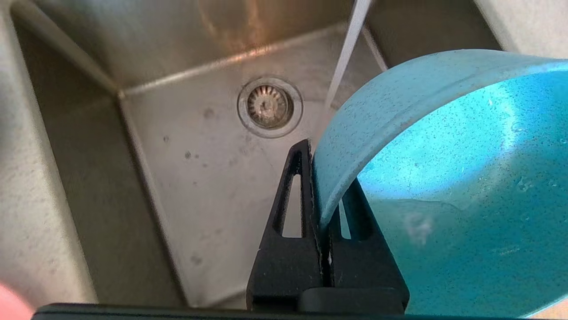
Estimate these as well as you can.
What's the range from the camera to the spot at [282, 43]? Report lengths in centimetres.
54.0 cm

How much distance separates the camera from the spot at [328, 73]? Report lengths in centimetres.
53.9 cm

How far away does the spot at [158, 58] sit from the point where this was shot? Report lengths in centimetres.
45.9 cm

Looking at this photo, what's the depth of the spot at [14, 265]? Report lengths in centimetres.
22.7 cm

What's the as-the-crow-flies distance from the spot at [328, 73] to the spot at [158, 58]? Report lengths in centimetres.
29.4 cm

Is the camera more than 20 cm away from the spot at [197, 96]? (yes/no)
yes

